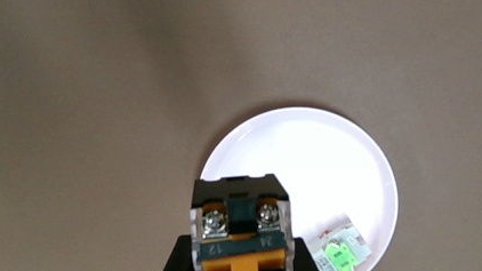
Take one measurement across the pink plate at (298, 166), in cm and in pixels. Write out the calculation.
True size ≈ 17.4 cm
Opposite edges: (243, 122), (389, 241)
Size in pixels = sqrt((389 - 243)^2 + (241 - 122)^2) = 188 px
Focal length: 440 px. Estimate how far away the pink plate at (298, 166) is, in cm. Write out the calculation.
Distance = focal length * true size / size in pixels = 440 * 17.4 / 188 = 40.7 cm
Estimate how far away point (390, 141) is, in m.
0.414
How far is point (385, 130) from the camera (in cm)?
41.3
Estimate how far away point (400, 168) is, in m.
0.417
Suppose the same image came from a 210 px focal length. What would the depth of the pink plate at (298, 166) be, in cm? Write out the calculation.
Distance = focal length * true size / size in pixels = 210 * 17.4 / 188 = 19.4 cm
